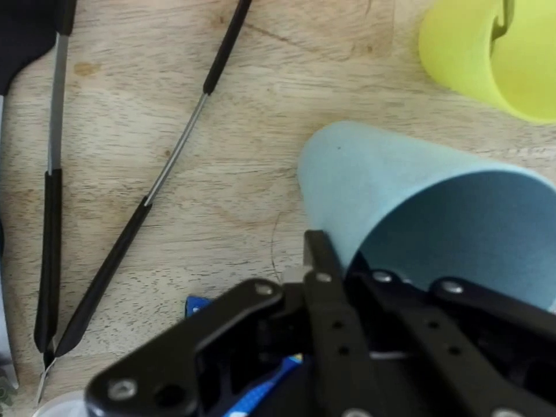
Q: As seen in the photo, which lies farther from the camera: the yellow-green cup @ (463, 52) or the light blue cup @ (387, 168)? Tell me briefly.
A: The yellow-green cup, by depth.
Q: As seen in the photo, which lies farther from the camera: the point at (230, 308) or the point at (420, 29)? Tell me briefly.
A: The point at (420, 29), by depth.
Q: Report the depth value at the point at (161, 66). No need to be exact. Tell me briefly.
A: About 24cm.
